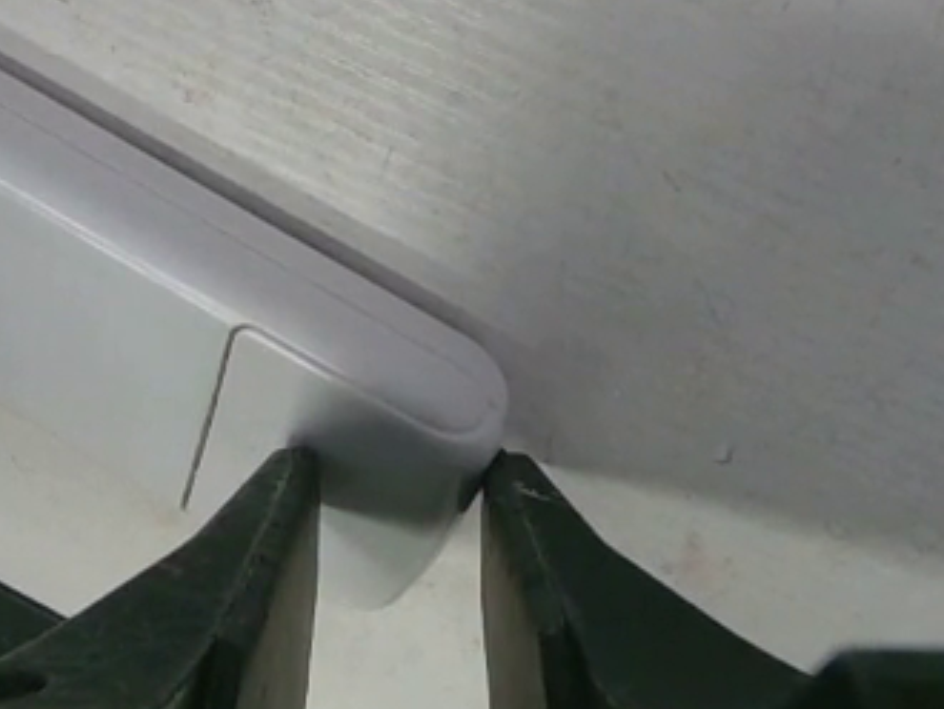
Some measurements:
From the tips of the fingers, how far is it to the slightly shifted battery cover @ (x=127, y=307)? 1.6 in.
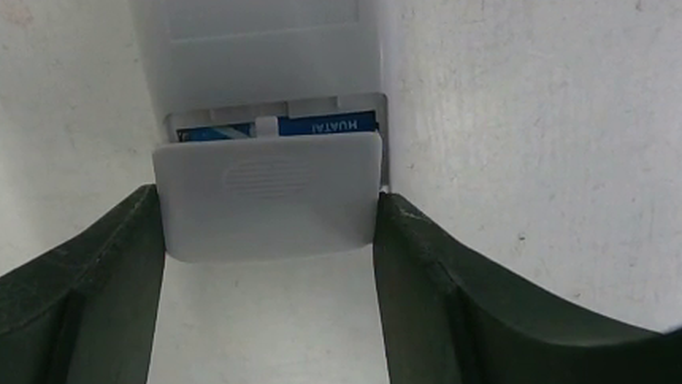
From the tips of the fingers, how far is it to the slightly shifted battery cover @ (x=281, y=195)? 0.4 in.
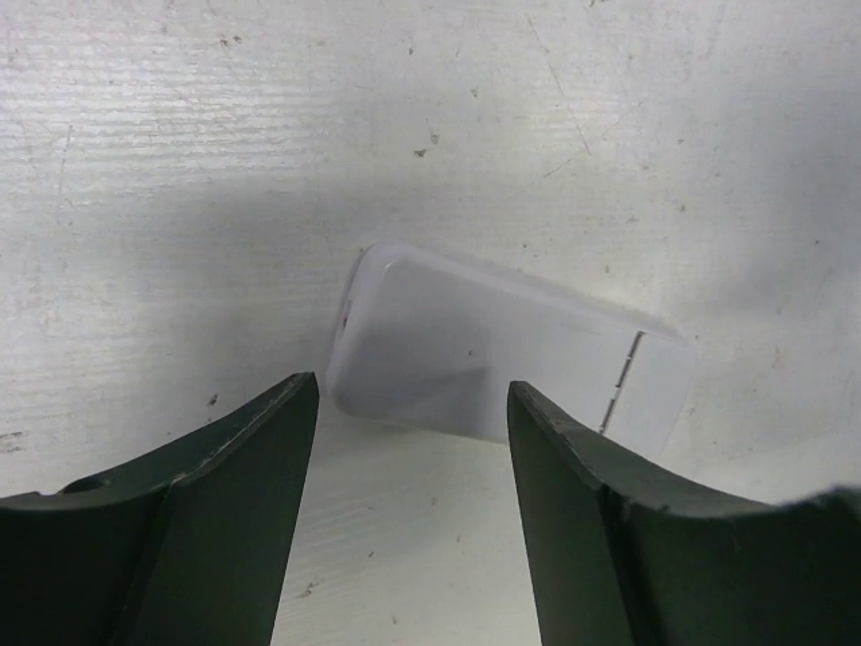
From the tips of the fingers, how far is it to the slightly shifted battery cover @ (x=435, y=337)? 0.8 in.
